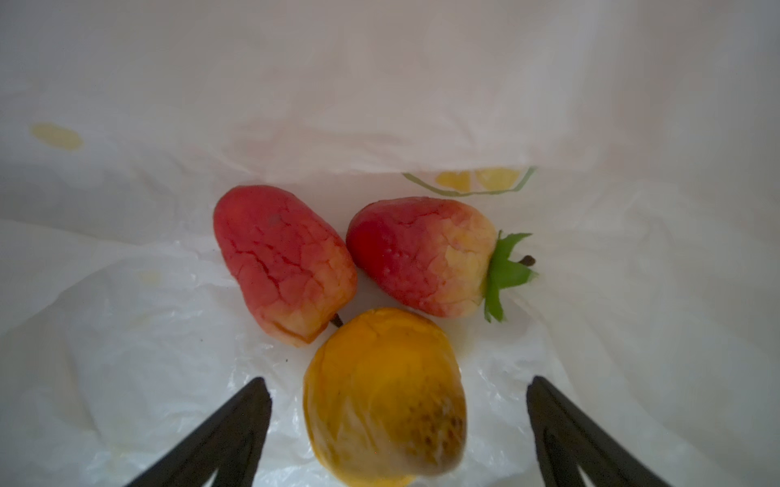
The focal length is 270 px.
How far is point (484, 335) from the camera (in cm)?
15.5
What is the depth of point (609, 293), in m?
0.165
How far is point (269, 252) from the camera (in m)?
0.112
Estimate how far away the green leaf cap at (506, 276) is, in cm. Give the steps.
Physical span: about 2.0 cm
Opposite edges: (487, 275), (531, 279)
Span in pixels = sqrt((531 - 487)^2 + (279 - 275)^2) = 44 px
Depth = focal length * physical span / span in pixels = 270 * 2.0 / 44 = 12.3 cm
